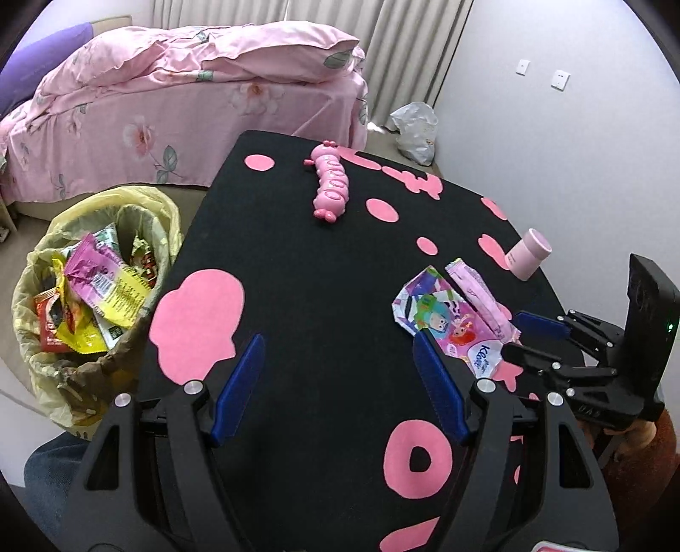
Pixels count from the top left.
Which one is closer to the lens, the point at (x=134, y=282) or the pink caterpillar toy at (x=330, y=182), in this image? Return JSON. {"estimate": "point at (x=134, y=282)"}
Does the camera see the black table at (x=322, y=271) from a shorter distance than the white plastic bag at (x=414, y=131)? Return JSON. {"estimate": true}
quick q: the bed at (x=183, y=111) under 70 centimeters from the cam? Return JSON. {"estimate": true}
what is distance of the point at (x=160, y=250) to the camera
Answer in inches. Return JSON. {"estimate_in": 8.0}
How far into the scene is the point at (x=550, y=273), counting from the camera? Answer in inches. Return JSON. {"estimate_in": 26.2}
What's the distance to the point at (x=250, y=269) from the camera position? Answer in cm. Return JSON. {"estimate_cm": 19.6}
